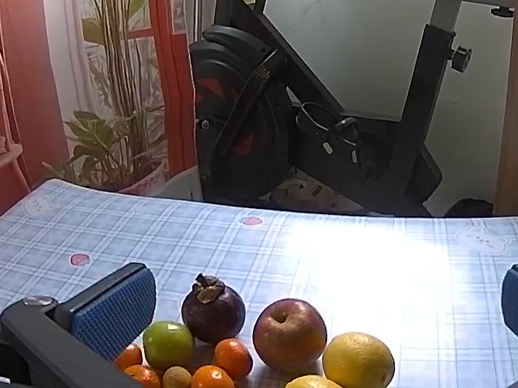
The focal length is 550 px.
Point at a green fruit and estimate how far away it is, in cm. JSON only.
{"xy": [168, 343], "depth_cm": 44.4}
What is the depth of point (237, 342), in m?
0.457
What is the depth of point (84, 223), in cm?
69.1
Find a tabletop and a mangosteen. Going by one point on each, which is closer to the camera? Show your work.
Tabletop: at (401, 251), depth ≈ 63.2 cm
Mangosteen: at (212, 315), depth ≈ 47.5 cm
Depths: 47.5 < 63.2
Closer to the camera: mangosteen
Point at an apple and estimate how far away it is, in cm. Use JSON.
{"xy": [289, 335], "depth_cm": 44.0}
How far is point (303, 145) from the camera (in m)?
1.473
